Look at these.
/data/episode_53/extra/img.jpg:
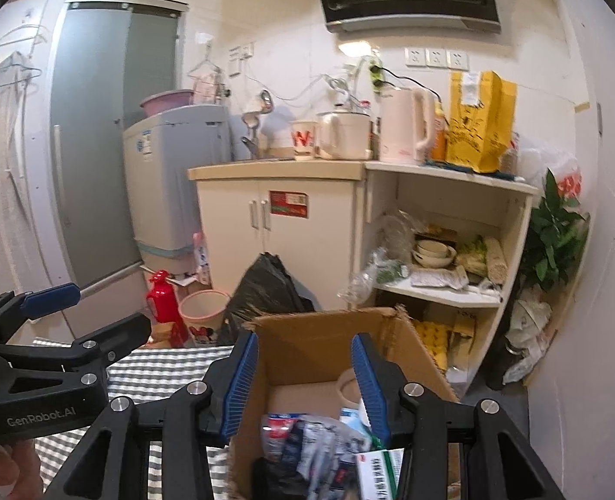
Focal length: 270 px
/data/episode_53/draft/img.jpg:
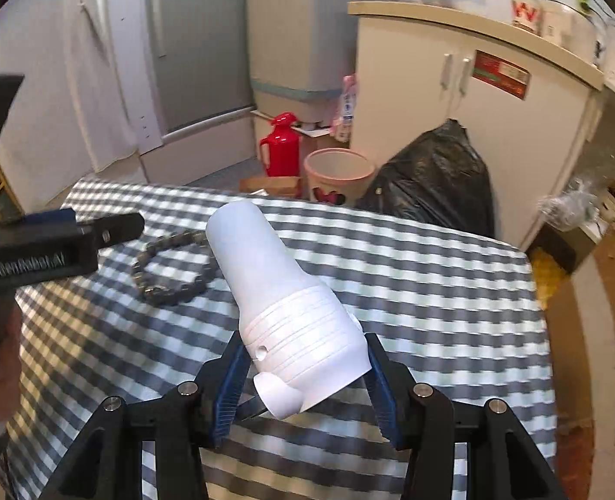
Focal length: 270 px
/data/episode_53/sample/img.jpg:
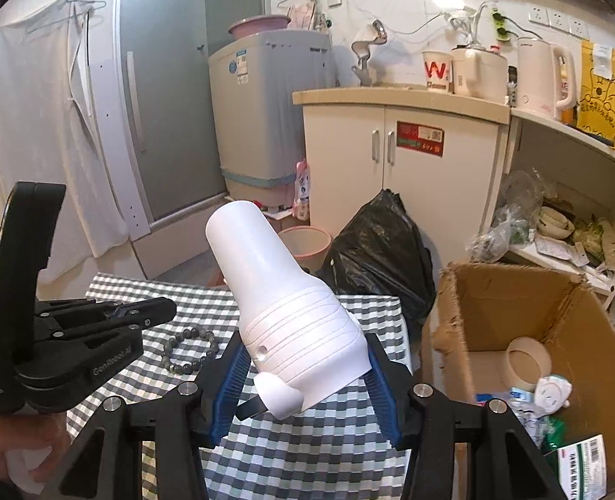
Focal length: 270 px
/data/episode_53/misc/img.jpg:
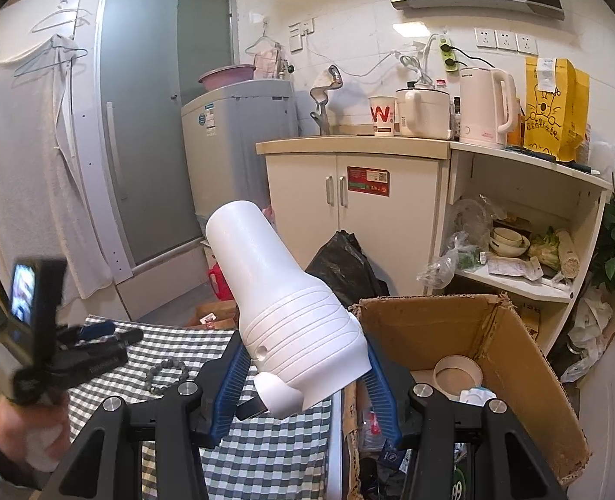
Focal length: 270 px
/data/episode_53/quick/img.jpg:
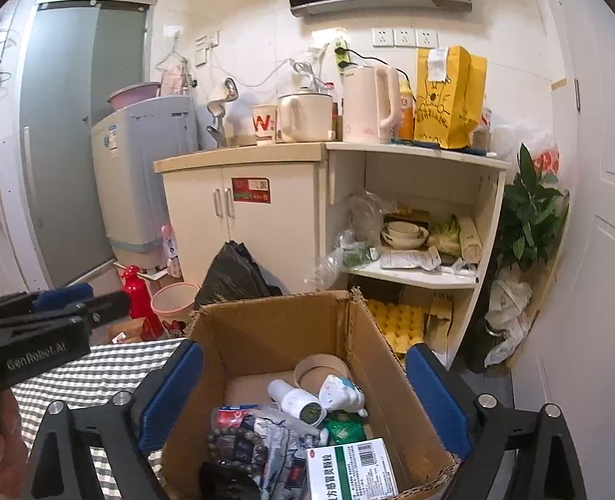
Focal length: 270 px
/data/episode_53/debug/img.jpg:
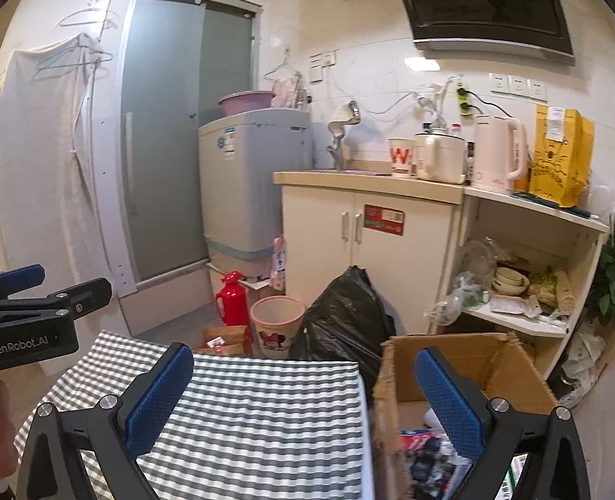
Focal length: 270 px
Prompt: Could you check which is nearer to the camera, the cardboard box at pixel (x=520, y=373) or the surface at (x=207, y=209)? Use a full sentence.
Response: Of the cardboard box at pixel (x=520, y=373) and the surface at (x=207, y=209), the camera is closer to the cardboard box at pixel (x=520, y=373).

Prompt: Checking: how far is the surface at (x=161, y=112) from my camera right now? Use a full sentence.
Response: The camera sees the surface at (x=161, y=112) at a depth of 1130 millimetres.

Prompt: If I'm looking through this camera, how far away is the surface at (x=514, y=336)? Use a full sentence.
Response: The range from the camera to the surface at (x=514, y=336) is 317 millimetres.

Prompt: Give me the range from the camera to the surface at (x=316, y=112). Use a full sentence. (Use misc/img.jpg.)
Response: Relative to the camera, the surface at (x=316, y=112) sits at a depth of 1123 millimetres.

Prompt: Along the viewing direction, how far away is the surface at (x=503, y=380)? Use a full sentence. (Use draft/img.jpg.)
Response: From where the picture was taken, the surface at (x=503, y=380) is about 121 millimetres away.

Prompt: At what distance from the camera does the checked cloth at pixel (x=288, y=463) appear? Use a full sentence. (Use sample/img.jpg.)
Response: The distance from the camera to the checked cloth at pixel (x=288, y=463) is 182 millimetres.

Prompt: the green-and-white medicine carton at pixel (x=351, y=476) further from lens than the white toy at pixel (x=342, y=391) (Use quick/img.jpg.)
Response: no

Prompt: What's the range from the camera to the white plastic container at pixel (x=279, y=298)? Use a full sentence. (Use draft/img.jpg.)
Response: Looking through the camera, the white plastic container at pixel (x=279, y=298) is about 100 millimetres away.

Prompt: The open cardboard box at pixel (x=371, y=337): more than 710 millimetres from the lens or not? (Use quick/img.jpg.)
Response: no

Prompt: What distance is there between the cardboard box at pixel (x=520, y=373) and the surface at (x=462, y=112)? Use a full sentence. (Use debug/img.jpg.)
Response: The Euclidean distance from the cardboard box at pixel (x=520, y=373) to the surface at (x=462, y=112) measures 999 millimetres.

